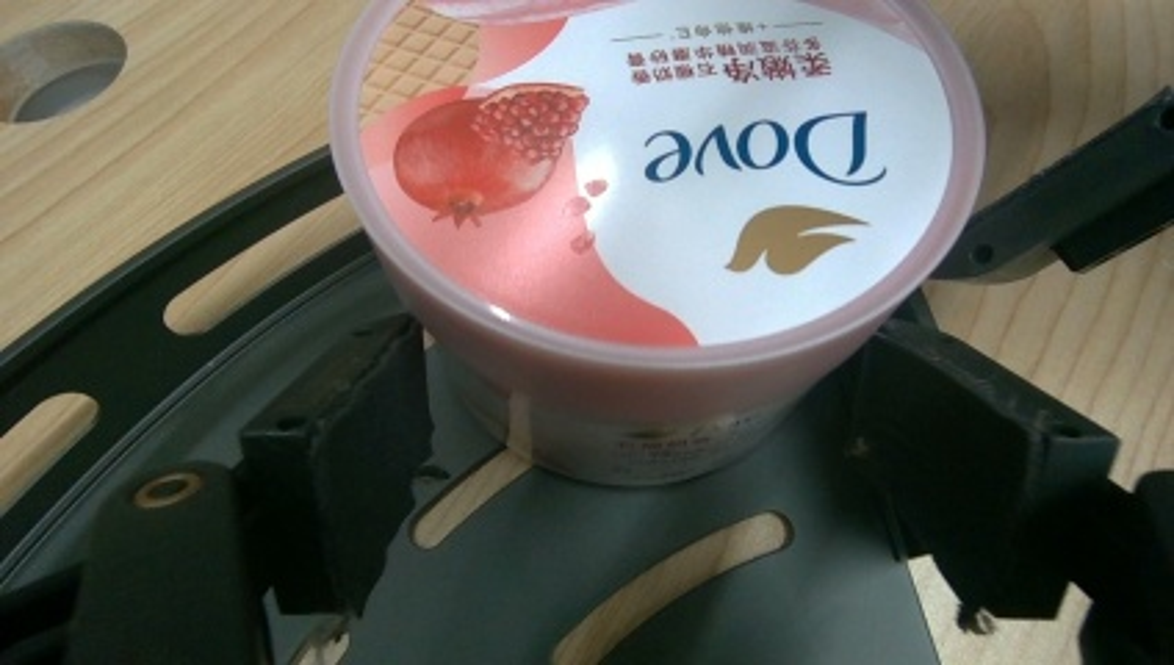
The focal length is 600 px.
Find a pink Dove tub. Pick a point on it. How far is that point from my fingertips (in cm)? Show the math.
Where the fingertips would meet: at (638, 372), depth ≈ 11.4 cm
Pink Dove tub: at (663, 209), depth ≈ 7.0 cm
Ahead = object depth − fingertip depth = 7.0 − 11.4 = -4.4 cm
Right of the fingertips ≈ -0.1 cm
Down from the fingertips ≈ -2.2 cm
Distance = √(ahead² + right² + down²) = √((-4.4)² + (-0.1)² + (-2.2)²) = 4.9 cm
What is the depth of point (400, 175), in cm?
7.3
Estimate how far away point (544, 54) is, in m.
0.08
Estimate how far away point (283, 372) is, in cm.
14.7
